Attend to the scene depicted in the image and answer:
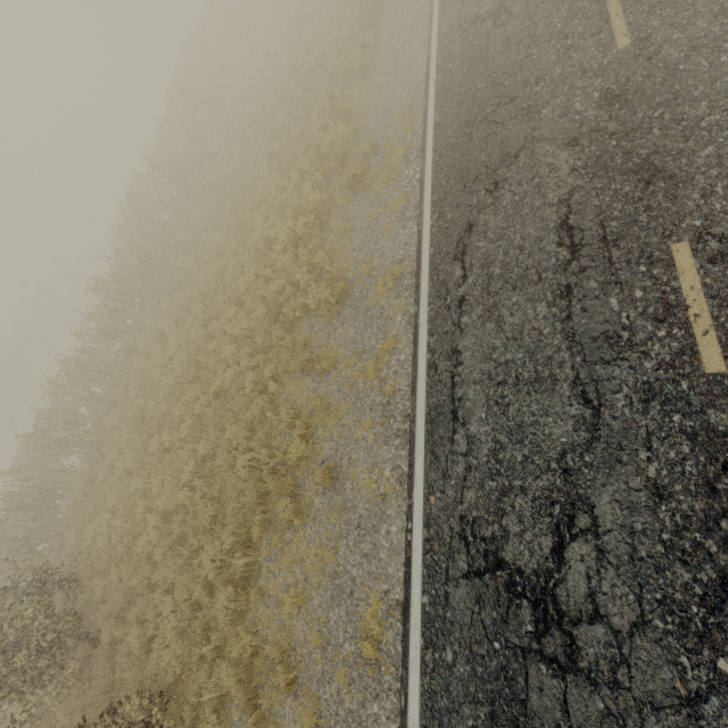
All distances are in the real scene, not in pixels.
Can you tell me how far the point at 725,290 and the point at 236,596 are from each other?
890 centimetres

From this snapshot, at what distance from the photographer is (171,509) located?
9172 mm

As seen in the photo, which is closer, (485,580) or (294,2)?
(485,580)

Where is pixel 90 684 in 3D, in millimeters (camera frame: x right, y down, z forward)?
(-6529, 7642, 8688)

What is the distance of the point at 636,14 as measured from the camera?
622 centimetres

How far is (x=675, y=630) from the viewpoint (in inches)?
138

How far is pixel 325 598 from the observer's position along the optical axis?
19.7ft

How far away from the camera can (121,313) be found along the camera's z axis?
15125 mm

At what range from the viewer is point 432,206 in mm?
7555

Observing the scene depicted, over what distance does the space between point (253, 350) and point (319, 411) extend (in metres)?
3.50

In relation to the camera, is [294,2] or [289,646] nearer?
[289,646]

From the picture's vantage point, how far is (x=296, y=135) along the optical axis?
12750 millimetres

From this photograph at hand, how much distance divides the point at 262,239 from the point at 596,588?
11.3m

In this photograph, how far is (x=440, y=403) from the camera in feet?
19.2

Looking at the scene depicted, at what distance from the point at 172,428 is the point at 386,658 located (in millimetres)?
8046

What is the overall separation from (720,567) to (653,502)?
2.28 ft

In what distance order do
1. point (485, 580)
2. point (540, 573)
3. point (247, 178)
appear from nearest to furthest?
point (540, 573) < point (485, 580) < point (247, 178)

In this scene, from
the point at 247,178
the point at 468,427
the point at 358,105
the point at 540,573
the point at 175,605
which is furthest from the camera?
the point at 247,178

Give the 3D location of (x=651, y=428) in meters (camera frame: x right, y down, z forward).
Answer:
(3.28, 0.73, 4.15)

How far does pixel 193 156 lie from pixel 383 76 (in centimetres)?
1148

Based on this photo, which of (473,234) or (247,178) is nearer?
(473,234)
